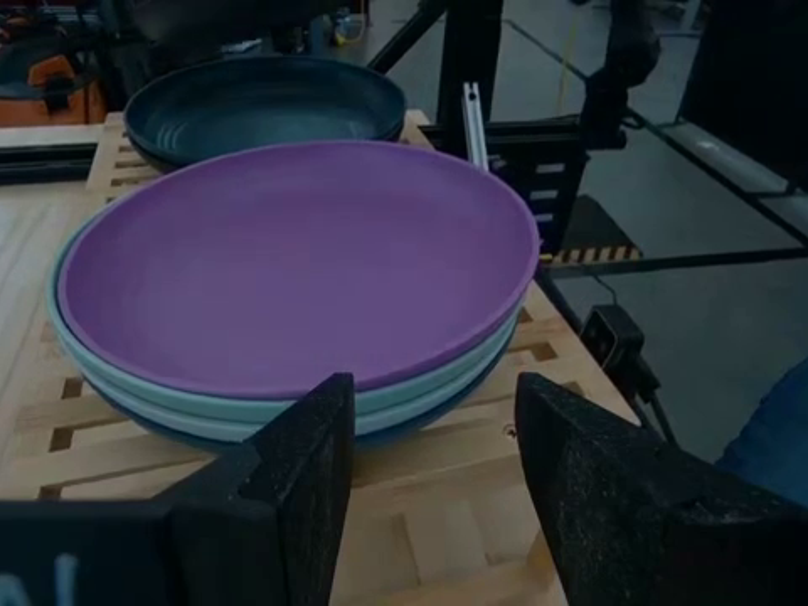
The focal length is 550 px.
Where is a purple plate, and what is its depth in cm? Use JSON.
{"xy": [307, 261], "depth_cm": 27.1}
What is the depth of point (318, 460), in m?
0.073
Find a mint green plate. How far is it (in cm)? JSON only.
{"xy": [246, 411], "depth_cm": 16.5}
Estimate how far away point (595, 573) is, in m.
0.075
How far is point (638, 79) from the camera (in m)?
0.773
